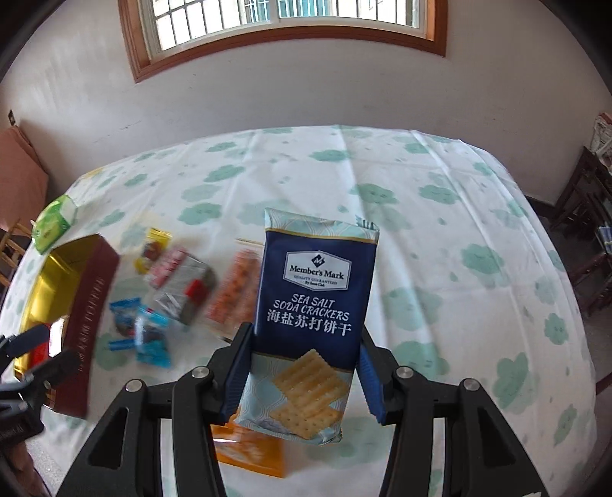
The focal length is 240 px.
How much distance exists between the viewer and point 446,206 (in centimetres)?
27.9

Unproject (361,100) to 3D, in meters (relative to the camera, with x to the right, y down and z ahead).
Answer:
(0.278, -0.760, 0.873)

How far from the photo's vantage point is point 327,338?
10.1cm

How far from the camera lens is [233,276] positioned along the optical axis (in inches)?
8.13

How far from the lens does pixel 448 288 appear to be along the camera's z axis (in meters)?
0.207

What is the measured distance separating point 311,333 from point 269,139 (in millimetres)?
425

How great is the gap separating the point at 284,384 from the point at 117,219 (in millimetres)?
410

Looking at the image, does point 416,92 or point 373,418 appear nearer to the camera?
point 373,418

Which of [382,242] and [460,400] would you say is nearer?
[460,400]

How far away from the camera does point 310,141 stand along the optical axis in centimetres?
40.0

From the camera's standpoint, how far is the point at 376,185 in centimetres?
30.7

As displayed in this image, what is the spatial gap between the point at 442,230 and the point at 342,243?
21.8 cm

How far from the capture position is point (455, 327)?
18.3cm

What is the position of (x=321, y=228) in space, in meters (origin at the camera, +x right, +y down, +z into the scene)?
(0.009, -0.017, 0.109)

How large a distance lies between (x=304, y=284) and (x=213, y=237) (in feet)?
0.649

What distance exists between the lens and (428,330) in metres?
0.186

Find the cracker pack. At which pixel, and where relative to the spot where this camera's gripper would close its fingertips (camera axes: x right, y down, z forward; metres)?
(312,306), offset (0.004, -0.018, -0.025)

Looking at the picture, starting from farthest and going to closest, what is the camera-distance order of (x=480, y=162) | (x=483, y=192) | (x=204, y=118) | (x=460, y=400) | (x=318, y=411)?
(x=204, y=118)
(x=480, y=162)
(x=483, y=192)
(x=318, y=411)
(x=460, y=400)
